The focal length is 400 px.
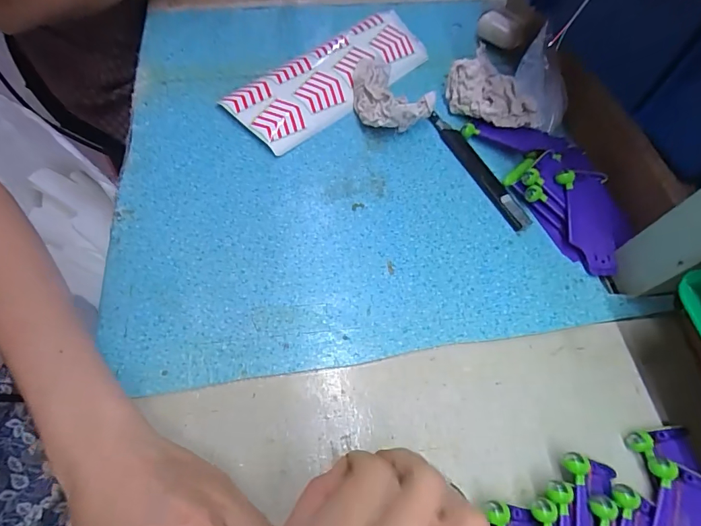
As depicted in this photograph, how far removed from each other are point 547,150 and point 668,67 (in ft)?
0.308

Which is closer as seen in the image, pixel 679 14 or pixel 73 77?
pixel 679 14

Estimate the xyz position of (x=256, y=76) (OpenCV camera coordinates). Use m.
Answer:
(-0.099, -0.194, 0.417)

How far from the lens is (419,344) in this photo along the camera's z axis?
302mm

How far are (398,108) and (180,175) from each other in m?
0.206

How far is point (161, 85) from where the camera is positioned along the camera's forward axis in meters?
0.402

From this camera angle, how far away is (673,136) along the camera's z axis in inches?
12.23

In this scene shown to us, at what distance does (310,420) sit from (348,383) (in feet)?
0.119

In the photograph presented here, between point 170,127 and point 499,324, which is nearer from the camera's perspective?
point 499,324

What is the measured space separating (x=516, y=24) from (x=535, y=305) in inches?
12.43

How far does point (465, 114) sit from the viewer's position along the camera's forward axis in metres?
0.402

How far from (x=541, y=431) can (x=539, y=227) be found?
168 millimetres

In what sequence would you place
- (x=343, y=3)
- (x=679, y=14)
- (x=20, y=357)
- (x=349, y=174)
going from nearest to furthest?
1. (x=20, y=357)
2. (x=679, y=14)
3. (x=349, y=174)
4. (x=343, y=3)

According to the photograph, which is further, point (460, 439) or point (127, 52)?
point (127, 52)

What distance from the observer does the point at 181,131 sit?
1.241 ft

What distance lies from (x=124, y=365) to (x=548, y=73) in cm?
43.0

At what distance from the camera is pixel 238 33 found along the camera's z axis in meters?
0.443

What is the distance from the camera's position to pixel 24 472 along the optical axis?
1.055 ft

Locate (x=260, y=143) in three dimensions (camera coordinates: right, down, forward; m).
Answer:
(-0.086, -0.112, 0.374)

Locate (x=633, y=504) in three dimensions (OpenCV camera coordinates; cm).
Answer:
(16.7, 14.4, 24.5)

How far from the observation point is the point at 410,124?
391 millimetres

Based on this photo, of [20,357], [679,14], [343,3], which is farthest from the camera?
[343,3]

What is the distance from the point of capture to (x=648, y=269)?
30.8cm
